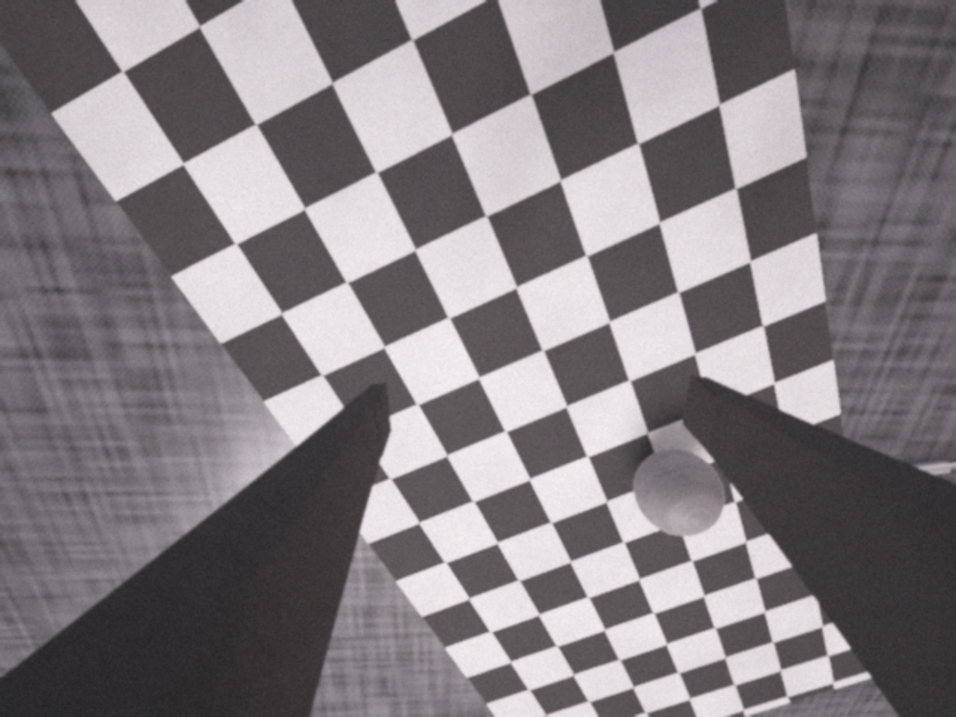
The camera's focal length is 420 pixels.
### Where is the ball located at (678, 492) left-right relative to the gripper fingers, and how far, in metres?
right: 0.070 m

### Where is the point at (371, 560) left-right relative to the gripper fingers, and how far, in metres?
left: 0.079 m

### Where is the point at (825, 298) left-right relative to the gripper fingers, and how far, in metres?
right: 0.140 m

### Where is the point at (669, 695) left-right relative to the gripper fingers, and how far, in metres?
right: 0.116 m

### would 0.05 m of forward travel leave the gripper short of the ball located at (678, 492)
no

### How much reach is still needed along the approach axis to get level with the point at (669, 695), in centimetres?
7.0 cm

